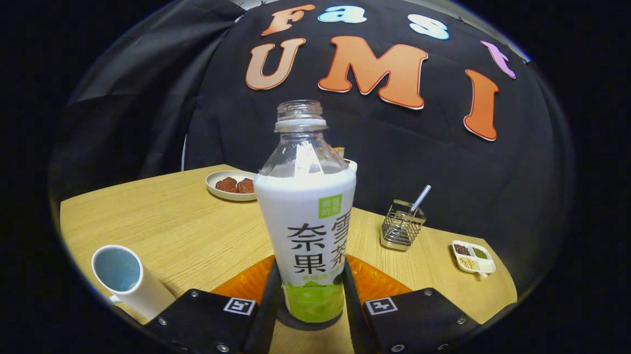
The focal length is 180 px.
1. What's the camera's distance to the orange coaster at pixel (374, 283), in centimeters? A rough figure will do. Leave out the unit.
9
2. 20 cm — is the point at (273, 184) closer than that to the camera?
yes
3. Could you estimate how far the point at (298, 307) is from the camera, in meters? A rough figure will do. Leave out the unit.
0.10
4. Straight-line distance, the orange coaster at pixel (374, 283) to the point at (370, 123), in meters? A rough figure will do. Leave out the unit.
0.52
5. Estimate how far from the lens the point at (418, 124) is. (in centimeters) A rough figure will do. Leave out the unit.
46
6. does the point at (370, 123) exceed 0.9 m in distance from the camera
no
